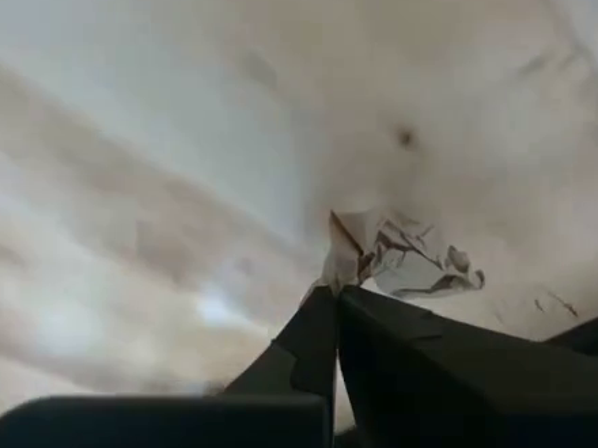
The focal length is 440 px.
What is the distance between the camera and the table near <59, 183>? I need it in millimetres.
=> 122 millimetres.
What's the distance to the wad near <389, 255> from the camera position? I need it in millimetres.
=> 136 millimetres.
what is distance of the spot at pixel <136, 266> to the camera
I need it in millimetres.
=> 145 millimetres.
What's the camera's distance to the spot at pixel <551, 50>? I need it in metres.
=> 0.098 metres.
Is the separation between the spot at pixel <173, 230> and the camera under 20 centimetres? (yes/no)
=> Yes.
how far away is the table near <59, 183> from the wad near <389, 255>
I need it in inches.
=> 3.9 inches.
